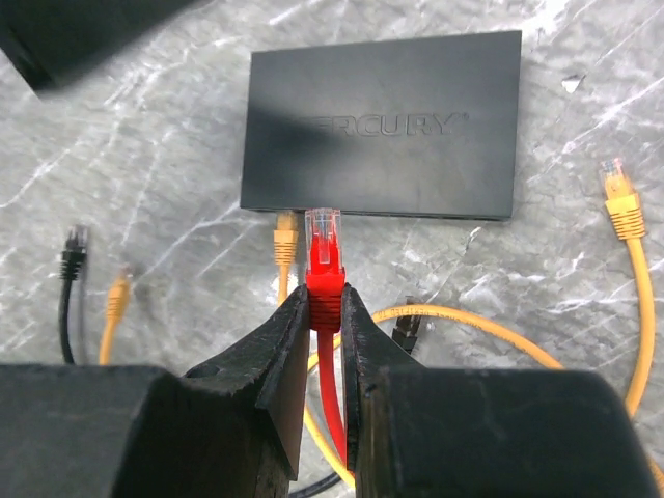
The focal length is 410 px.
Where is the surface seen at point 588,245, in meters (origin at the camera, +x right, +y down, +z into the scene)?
(0.136, -0.001, 0.222)

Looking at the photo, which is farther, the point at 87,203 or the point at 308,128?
the point at 87,203

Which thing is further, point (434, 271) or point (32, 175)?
point (32, 175)

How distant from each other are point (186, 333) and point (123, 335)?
2.23 inches

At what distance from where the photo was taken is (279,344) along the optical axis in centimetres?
9.2

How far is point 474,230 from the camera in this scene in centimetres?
23.9

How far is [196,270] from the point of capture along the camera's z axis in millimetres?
293

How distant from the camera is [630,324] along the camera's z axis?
0.21 m

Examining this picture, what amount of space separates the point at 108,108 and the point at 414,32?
0.791ft

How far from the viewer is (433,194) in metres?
0.22

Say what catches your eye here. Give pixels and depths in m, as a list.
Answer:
- switch [381,125]: 0.232 m
- black plug [74,249]: 0.317 m
- red plug [324,253]: 0.138 m
- yellow plug [283,240]: 0.254 m

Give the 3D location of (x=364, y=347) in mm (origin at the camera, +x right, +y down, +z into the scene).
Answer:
(5, 22, 90)

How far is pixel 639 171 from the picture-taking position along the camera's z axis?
0.708 ft

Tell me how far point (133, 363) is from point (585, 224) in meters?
0.32

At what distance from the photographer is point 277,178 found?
9.81 inches

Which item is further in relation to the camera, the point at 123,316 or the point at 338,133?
the point at 123,316

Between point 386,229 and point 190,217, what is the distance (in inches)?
5.66

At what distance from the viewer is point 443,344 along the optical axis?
0.24 metres
